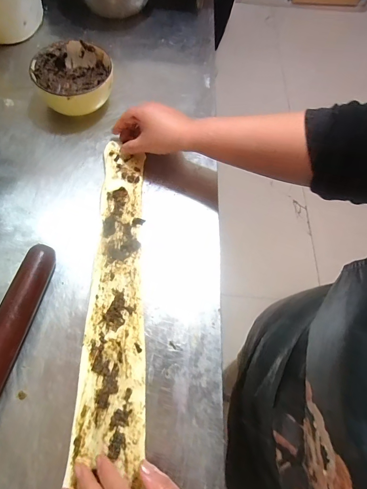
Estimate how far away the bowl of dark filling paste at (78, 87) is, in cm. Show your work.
Endpoints: (30, 78), (112, 78)
Real size ≈ 13.7 cm
Apparent size = 112 − 30 = 82 px
Focal length ≈ 300 px
Distance = focal length × real size / apparent size = 300 × 13.7 / 82 = 50.1 cm
